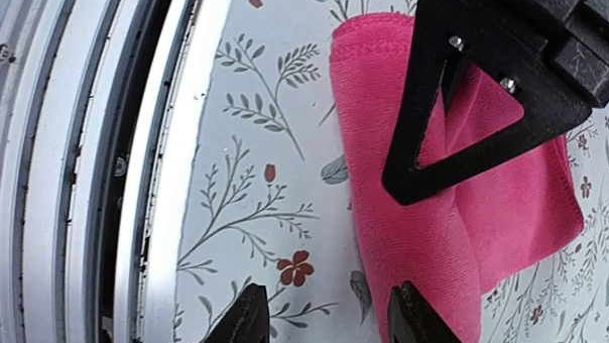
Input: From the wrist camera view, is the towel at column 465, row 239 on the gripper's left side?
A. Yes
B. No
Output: B.
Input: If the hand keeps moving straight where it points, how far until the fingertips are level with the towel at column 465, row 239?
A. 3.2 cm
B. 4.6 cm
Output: A.
